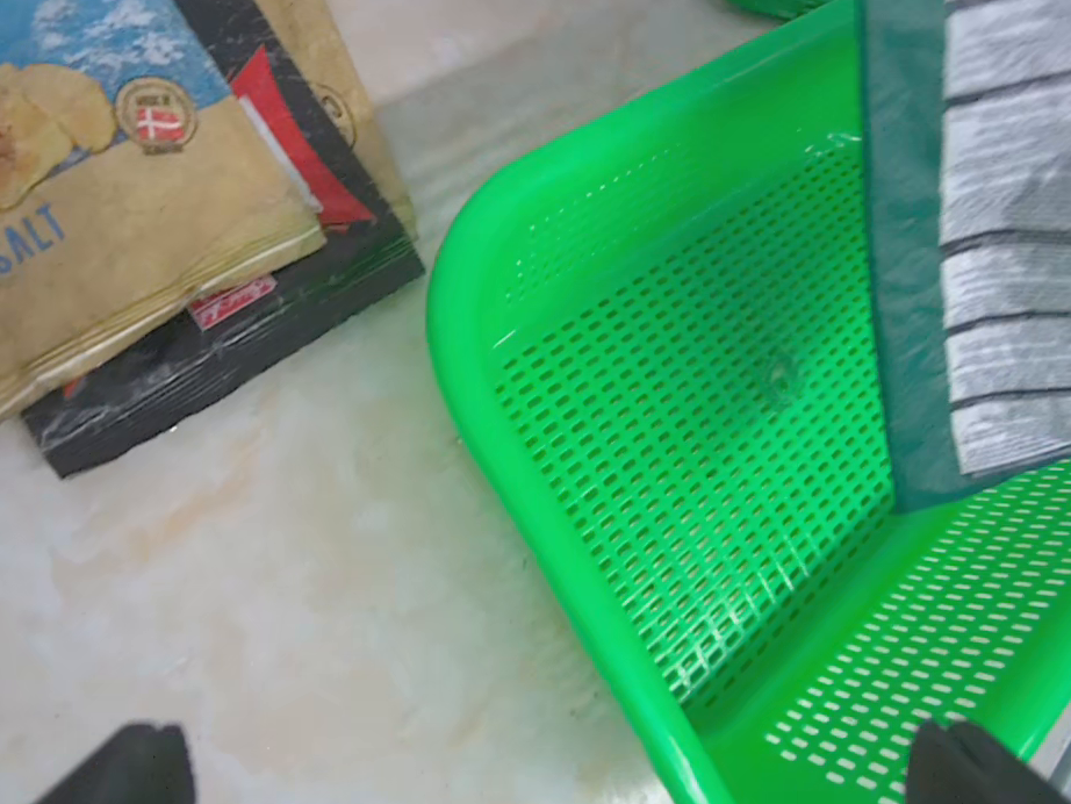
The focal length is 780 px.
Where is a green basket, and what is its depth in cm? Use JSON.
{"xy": [651, 287], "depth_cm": 38.5}
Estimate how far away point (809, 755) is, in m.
0.305
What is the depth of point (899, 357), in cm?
23.6
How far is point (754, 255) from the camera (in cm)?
41.3
